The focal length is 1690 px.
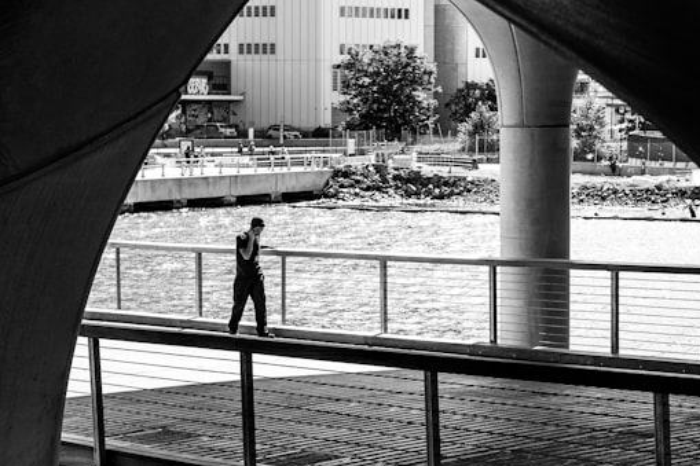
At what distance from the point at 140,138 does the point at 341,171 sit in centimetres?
6353

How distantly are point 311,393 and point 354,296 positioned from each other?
75.5ft

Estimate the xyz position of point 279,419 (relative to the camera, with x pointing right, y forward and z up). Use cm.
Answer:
(-44, 1054, -117)

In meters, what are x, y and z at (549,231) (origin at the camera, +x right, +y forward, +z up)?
(2.06, 17.40, 0.02)

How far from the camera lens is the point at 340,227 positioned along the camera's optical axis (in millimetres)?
56207

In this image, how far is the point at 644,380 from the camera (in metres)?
6.51

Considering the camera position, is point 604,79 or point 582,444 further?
point 582,444

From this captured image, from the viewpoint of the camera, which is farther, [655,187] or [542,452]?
[655,187]

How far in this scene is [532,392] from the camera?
38.0ft

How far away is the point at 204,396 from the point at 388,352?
457 cm

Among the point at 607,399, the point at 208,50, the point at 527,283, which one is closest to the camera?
the point at 208,50

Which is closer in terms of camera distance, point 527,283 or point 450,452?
point 450,452

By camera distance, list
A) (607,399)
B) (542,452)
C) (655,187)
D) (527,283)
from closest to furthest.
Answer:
(542,452), (607,399), (527,283), (655,187)

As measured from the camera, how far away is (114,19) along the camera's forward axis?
19.9 ft

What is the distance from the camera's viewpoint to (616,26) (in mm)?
2705

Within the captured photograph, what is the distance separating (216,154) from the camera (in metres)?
75.0

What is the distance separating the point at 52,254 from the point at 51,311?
27cm

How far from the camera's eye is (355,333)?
15.5 m

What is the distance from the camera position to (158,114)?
6522 millimetres

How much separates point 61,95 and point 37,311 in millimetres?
965

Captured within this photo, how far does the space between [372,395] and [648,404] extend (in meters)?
1.96

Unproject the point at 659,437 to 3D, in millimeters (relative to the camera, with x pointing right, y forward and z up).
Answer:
(1219, 6577, -807)

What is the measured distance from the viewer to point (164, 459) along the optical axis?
8.96 metres
